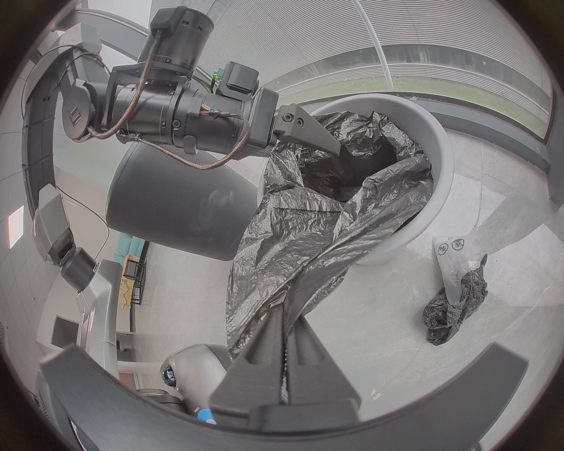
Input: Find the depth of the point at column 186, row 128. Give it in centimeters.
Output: About 9.4 centimeters from the camera.
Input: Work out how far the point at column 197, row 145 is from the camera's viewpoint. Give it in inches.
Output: About 4.3 inches.
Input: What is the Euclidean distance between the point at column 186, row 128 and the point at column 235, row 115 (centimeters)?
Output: I get 4.1 centimeters.
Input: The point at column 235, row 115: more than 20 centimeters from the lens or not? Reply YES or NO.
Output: NO
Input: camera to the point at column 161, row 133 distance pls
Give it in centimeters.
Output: I'd estimate 9.2 centimeters.
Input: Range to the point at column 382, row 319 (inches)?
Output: The depth is 9.6 inches.
